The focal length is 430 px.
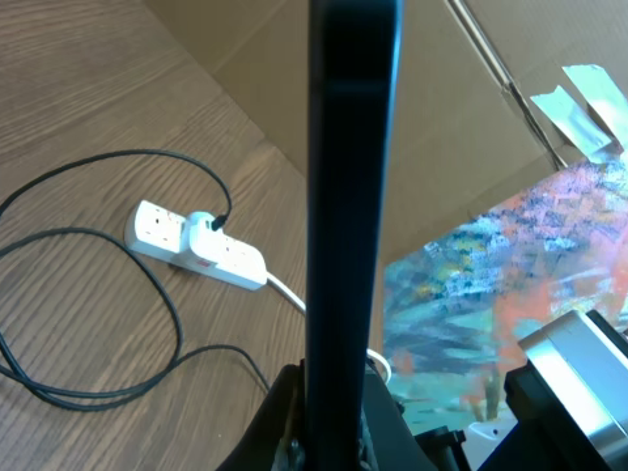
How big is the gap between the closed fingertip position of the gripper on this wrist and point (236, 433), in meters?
0.429

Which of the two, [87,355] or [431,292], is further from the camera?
[431,292]

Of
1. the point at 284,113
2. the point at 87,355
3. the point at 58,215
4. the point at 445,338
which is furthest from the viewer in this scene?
the point at 445,338

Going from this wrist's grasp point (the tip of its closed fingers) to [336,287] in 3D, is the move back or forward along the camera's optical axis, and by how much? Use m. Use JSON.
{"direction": "back", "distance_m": 0.038}

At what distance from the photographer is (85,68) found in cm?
58.7

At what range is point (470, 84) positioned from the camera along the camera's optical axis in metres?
0.822

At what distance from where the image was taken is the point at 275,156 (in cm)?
90.5

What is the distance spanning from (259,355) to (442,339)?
79.2 centimetres

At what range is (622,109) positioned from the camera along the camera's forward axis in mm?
814

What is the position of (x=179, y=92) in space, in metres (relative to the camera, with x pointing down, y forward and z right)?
(-0.251, 0.744, -0.235)

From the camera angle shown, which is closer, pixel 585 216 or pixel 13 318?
pixel 13 318

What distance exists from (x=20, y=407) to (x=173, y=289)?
0.201 m

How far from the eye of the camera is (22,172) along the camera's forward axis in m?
0.434

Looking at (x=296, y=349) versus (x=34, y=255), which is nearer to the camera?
(x=34, y=255)

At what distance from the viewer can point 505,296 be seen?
1.104 m

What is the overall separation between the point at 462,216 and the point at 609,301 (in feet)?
1.573

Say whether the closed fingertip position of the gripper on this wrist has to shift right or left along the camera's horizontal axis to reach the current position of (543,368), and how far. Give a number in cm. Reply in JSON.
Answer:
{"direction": "right", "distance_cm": 7.4}

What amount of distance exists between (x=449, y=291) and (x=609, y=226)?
391 millimetres

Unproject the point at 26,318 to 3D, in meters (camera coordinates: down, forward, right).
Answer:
(0.072, 0.366, -0.250)

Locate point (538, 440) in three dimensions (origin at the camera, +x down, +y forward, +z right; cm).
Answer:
(8.3, 17.1, 9.1)

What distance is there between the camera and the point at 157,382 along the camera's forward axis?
429 millimetres

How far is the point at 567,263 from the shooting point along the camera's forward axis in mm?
1034

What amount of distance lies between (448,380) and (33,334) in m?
1.187

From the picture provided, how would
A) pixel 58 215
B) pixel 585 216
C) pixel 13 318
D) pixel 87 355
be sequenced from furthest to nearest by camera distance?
pixel 585 216 → pixel 58 215 → pixel 87 355 → pixel 13 318

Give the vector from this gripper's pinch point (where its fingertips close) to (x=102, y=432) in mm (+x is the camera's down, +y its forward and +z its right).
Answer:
(137, 270, -182)

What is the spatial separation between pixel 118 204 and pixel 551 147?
818 millimetres

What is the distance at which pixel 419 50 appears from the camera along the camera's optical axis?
80.1 centimetres
